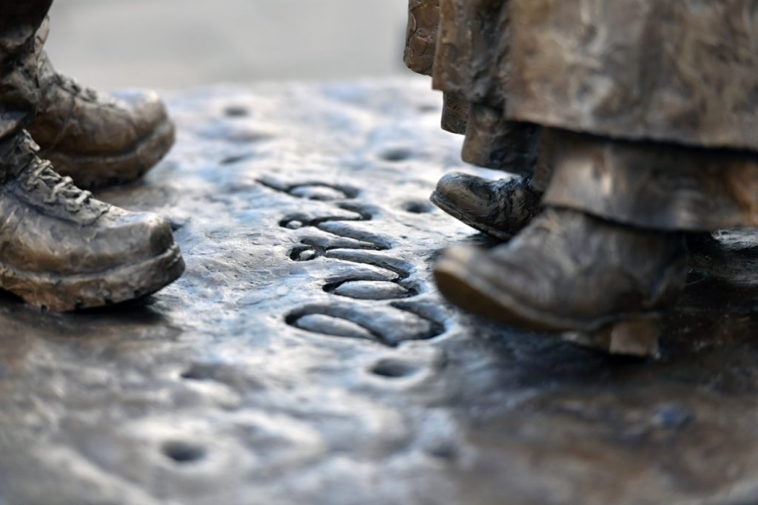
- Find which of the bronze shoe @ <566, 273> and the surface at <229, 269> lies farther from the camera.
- That's the surface at <229, 269>.
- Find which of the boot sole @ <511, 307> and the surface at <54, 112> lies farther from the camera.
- That's the surface at <54, 112>.
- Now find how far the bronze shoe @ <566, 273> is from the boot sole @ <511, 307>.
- I get 4.6cm.
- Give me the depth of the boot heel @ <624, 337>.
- It's roughly 109.2cm from the lens.
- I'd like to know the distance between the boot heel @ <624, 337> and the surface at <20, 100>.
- Straight line: 46.4cm.
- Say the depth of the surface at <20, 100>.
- Close to 120.9cm.
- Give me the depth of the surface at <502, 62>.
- Looks like 113.9cm.
